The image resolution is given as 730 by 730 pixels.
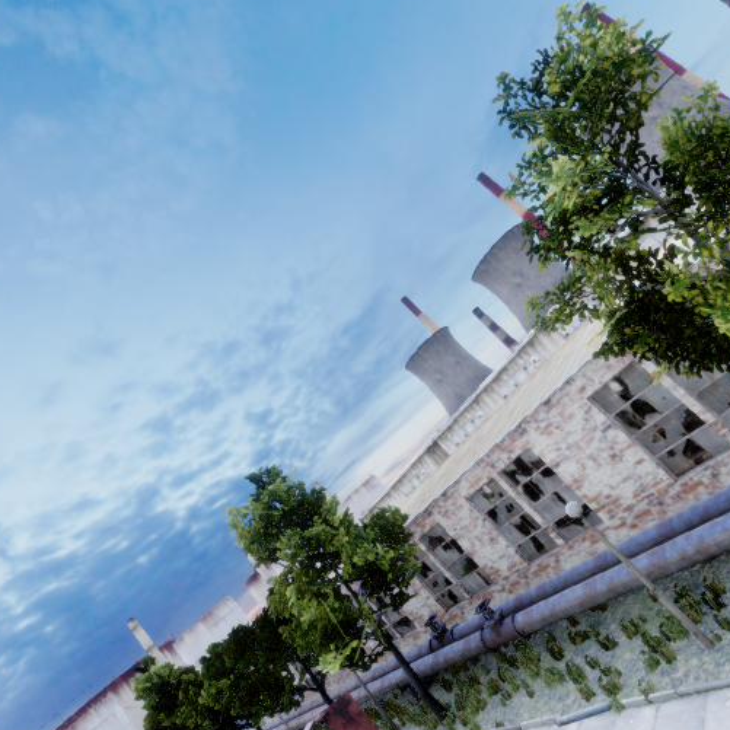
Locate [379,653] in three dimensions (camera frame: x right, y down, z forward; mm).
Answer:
(498, 8754, 13939)

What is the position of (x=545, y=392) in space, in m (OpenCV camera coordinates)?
(5.56, 0.87, 13.83)

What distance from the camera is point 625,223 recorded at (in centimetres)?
704

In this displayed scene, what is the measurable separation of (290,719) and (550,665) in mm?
24651

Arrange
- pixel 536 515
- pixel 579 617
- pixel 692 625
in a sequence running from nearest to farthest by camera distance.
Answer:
pixel 692 625, pixel 579 617, pixel 536 515

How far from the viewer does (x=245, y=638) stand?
19201mm

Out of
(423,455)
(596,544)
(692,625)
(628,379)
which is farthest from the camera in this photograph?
(423,455)

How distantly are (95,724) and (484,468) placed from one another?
96.5 meters

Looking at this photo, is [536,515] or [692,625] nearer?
[692,625]

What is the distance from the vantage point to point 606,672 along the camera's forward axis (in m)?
9.60

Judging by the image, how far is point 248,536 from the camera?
1578 cm

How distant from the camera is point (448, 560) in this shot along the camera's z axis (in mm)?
23051

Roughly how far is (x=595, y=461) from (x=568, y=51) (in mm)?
10558

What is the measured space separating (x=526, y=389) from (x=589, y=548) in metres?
6.20

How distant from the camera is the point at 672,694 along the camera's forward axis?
7737 millimetres

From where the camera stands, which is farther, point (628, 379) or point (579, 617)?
point (628, 379)

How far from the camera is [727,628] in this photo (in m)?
7.89

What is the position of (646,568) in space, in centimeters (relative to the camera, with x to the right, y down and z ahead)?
(612, 444, 957)

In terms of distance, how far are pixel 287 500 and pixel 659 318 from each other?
41.4ft

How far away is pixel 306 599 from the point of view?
49.0 ft

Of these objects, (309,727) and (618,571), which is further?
(309,727)

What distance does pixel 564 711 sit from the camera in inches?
392

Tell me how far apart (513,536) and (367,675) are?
10415 millimetres
